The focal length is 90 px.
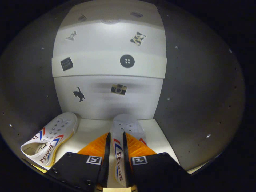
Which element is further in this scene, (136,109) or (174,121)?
(136,109)

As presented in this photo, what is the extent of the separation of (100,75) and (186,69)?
0.21m

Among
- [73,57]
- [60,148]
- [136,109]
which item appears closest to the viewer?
[60,148]

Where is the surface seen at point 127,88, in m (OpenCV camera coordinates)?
(-0.001, -0.023, 0.239)

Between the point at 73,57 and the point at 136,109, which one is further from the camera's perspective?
the point at 136,109

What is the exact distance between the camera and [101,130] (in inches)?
8.45

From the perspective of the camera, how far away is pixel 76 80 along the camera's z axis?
0.21 m

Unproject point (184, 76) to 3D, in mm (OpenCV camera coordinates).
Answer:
(123, -50, 158)

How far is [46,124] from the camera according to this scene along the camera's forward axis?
0.14m

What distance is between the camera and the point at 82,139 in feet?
0.56

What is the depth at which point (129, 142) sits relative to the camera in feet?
0.36

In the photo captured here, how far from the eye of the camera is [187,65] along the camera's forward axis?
0.469 feet

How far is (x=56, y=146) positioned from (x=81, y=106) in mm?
163

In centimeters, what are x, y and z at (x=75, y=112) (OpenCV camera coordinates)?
(-17.6, 6.3, 25.0)

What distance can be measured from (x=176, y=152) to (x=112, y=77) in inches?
10.78

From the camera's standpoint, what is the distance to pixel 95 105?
0.809 ft

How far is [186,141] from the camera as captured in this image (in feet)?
0.41

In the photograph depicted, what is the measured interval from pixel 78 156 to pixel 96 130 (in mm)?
164

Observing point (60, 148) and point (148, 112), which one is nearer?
point (60, 148)

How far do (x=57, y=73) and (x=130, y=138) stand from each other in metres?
0.27

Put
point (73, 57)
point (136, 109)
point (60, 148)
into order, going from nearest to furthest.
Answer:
point (60, 148) < point (73, 57) < point (136, 109)

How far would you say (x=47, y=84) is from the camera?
16.4 cm

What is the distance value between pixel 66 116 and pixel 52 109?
55 mm
